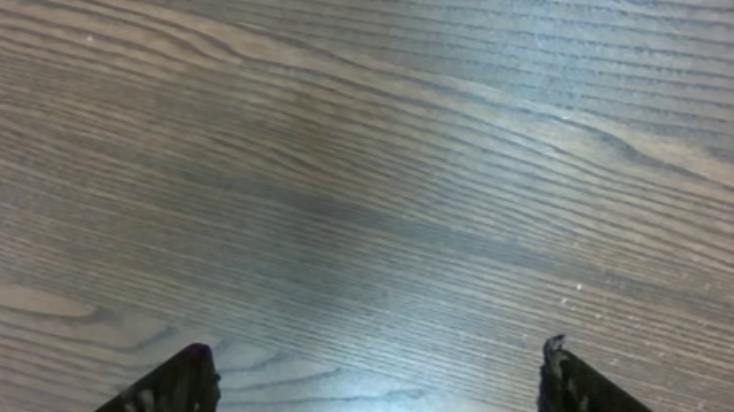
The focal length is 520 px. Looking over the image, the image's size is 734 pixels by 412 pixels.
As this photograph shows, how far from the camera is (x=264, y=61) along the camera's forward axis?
0.251 m

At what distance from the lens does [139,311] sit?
0.289 meters

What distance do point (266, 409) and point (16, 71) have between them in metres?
0.219

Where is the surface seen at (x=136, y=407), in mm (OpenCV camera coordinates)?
(-30, 26, 70)

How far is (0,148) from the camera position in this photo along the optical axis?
0.271 meters

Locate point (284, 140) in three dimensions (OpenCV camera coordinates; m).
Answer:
(-0.041, -0.033, 0.260)

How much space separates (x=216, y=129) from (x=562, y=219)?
0.179 meters

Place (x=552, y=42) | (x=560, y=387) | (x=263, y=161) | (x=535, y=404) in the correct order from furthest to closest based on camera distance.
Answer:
1. (x=535, y=404)
2. (x=263, y=161)
3. (x=552, y=42)
4. (x=560, y=387)

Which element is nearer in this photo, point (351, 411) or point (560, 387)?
point (560, 387)

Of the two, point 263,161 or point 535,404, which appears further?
point 535,404

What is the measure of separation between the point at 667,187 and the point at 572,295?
0.072 m

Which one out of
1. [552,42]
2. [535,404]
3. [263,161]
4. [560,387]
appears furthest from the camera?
[535,404]

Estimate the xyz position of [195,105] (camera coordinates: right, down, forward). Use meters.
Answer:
(-0.084, -0.050, 0.259)

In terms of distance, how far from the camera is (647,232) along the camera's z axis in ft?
0.850

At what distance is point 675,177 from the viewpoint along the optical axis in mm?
252

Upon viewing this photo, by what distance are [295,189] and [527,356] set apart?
0.152 meters

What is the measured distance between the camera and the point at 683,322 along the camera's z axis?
26.9cm

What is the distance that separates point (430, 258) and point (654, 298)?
0.118 m

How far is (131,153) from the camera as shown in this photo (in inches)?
10.51

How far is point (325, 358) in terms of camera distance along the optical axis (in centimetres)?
28.8

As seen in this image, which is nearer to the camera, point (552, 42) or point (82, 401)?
point (552, 42)

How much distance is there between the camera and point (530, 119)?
249 millimetres

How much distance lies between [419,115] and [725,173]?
15.3cm
